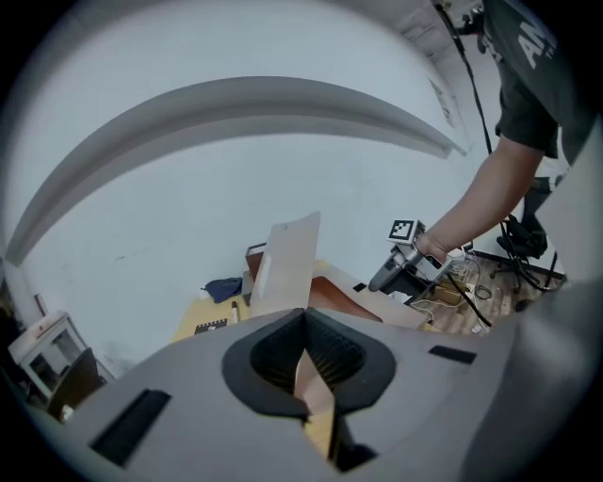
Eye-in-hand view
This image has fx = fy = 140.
### If you measured from the camera, would pixel [332, 330] or the wall at [236, 178] be closer?
pixel [332, 330]

### Which has the larger depth value, pixel [284, 133] or pixel [418, 278]?
pixel [284, 133]

### Looking at this photo, what's the depth of pixel [277, 175]? I need it in centimeters.
54.6 cm

